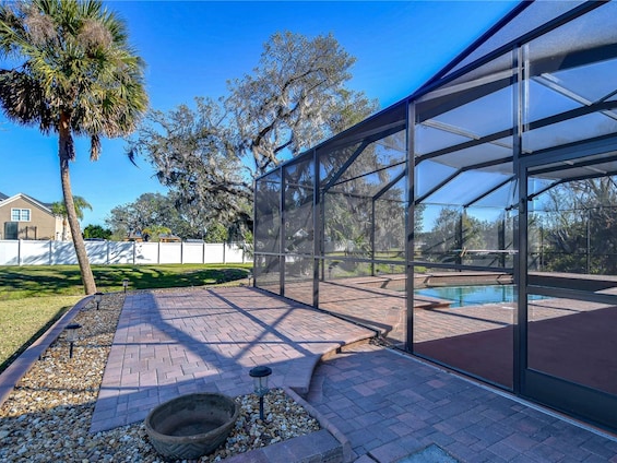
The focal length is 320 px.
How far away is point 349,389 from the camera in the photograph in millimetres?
3245

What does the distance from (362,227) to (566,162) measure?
3.85 meters

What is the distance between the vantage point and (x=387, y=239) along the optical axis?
18.4ft

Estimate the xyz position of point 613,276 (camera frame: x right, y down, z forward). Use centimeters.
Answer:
(267, 40, 281)

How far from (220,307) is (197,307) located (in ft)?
1.57

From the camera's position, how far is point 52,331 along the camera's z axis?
484cm

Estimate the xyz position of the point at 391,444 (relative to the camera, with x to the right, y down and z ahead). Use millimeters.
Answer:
(603, 1550, 2345)

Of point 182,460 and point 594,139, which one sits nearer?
point 182,460

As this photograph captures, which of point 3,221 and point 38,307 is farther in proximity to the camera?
point 3,221

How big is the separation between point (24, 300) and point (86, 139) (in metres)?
4.57

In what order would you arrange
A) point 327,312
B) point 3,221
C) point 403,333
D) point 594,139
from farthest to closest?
point 3,221 > point 327,312 > point 403,333 > point 594,139

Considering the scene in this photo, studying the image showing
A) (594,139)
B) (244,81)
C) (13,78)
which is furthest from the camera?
(244,81)

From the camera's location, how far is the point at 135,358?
3.89 m

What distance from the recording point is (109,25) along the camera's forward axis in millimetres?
8409

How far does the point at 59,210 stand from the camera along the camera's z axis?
100 ft

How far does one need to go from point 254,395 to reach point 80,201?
37454mm

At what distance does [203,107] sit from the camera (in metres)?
12.4

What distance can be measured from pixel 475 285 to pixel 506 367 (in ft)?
14.8

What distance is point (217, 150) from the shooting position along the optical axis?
494 inches

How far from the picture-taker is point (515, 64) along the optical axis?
3.30m

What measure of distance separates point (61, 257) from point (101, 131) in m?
13.1

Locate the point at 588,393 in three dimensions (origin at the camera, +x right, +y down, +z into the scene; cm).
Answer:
(227, 132, 261)

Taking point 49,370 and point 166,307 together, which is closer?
point 49,370
